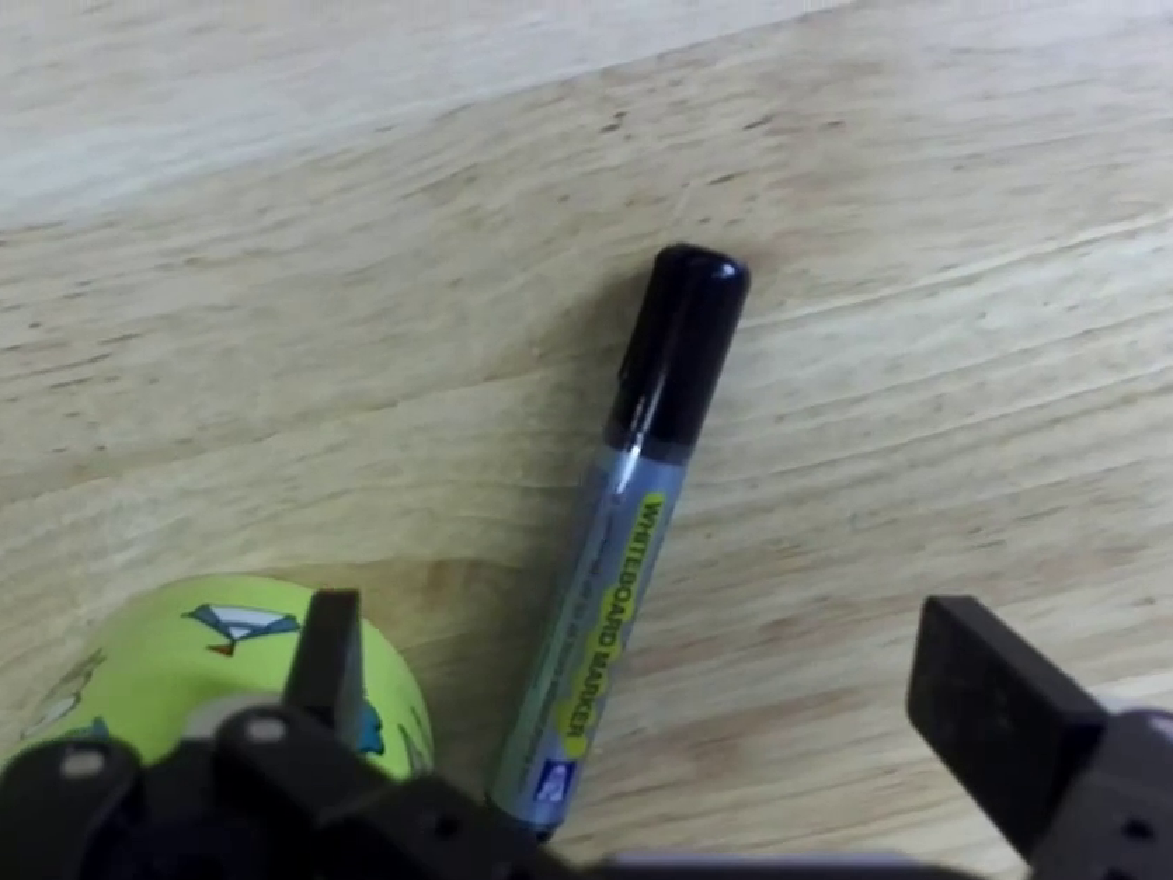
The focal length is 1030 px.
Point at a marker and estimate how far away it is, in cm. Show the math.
Pixel: (699, 282)
Opposite edges: (577, 528), (657, 554)
Apparent size = √((657 − 577)² + (554 − 528)²) = 84 px
Actual size ≈ 1.6 cm
Distance = focal length × actual size / apparent size = 1030 × 1.6 / 84 = 19.6 cm
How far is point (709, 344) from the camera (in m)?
0.190
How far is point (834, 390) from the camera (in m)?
0.210
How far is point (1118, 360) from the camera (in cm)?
21.0
